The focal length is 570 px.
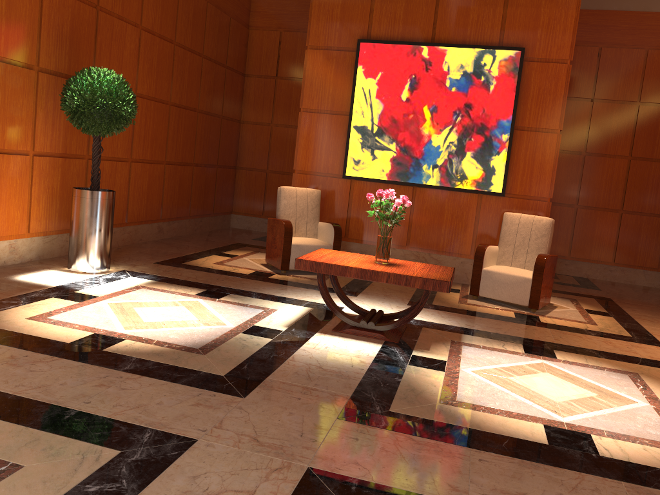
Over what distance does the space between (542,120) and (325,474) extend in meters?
5.50

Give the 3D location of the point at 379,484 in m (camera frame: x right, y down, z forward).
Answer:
(0.20, 1.05, 2.30)

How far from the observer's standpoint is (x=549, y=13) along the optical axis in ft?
21.6

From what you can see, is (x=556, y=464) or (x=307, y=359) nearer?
(x=556, y=464)

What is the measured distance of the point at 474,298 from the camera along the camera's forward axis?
6.18m

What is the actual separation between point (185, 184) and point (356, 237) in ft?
9.15

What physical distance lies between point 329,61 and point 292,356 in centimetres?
463

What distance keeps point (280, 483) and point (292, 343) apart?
69.2 inches

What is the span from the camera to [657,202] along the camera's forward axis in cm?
840

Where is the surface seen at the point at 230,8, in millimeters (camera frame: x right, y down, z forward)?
(-1585, -3448, 9092)

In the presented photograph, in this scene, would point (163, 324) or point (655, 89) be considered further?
point (655, 89)

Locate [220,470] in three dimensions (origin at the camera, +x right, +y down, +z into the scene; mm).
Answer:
(-438, 979, 2276)

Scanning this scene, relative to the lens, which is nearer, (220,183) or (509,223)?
(509,223)

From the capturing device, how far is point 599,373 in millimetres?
4063

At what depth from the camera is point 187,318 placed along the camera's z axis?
4.31m

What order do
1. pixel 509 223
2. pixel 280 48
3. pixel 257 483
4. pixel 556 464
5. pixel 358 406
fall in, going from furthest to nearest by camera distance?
pixel 280 48 > pixel 509 223 > pixel 358 406 > pixel 556 464 > pixel 257 483

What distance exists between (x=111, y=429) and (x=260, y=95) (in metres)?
7.99

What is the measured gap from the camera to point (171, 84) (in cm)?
772

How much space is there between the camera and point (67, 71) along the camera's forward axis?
579 cm

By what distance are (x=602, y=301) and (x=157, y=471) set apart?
20.0 ft

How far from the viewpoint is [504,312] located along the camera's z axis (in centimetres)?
572

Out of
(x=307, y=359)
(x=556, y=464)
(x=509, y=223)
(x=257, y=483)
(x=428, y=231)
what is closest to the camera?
(x=257, y=483)

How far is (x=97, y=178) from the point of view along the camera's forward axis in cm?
554
